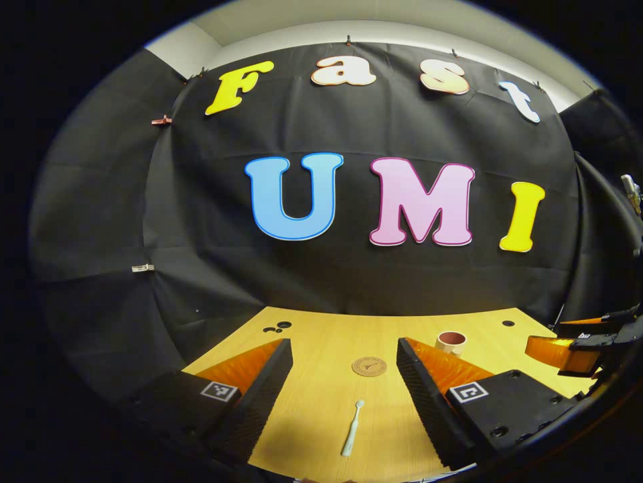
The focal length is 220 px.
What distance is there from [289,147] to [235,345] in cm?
71.7

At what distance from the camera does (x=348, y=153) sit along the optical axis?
63.8 centimetres

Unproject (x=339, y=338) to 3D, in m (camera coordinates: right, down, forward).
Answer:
(0.049, 0.333, 0.589)

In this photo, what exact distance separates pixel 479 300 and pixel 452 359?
2.490 feet

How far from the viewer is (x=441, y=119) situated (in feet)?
1.803

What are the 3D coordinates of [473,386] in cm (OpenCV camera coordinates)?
(6.0, 6.9, 5.1)

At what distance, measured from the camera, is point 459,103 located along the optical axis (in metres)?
0.507

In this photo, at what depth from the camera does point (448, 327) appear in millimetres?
558

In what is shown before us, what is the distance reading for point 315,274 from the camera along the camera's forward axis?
2.385ft

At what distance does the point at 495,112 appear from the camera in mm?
471

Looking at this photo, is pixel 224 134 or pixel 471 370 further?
pixel 224 134

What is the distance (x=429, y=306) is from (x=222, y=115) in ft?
3.875

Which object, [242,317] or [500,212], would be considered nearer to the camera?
[500,212]

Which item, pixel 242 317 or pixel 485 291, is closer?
pixel 485 291

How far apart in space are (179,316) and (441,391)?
84.5 centimetres

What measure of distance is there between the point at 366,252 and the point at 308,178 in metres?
0.332

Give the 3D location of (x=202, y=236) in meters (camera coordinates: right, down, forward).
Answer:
(-0.444, -0.023, 0.713)

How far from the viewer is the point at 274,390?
0.307 ft

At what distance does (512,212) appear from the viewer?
1.785 ft

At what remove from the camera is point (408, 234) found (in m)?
0.653

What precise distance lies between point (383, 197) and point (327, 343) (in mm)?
533
